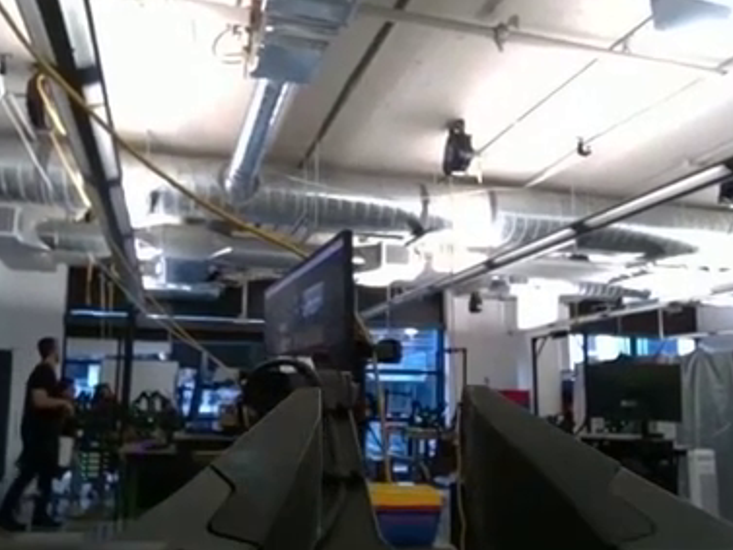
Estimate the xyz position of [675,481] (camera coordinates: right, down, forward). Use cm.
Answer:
(209.7, 140.6, 435.0)

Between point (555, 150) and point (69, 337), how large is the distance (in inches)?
167.16

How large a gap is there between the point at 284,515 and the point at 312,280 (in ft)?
3.644

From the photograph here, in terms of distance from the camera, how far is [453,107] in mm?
4172

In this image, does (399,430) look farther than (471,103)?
Yes

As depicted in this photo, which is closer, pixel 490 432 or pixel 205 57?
pixel 490 432

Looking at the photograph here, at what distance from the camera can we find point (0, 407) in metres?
5.106

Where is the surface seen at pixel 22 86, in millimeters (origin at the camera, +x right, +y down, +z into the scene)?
(-2011, -1100, 3612)

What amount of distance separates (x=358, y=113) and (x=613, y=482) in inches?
170.29

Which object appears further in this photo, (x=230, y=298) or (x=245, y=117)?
(x=230, y=298)

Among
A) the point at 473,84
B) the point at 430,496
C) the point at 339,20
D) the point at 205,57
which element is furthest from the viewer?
the point at 473,84

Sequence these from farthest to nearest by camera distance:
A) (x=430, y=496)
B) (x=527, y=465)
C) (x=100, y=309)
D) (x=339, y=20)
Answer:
(x=100, y=309)
(x=339, y=20)
(x=430, y=496)
(x=527, y=465)

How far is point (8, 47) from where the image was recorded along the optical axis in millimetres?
3341

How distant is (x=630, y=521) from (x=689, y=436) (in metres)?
5.077

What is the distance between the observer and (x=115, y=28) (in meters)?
3.209

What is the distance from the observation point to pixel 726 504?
4742 mm

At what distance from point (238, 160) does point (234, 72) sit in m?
0.649

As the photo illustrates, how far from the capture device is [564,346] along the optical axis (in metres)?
5.877

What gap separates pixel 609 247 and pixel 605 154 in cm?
90.8

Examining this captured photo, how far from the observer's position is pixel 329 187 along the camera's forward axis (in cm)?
477.2

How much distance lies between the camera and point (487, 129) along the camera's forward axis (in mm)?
4400

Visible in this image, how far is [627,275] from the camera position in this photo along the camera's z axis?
5.927m

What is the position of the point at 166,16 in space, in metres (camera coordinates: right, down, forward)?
(-1.002, -1.285, 3.143)
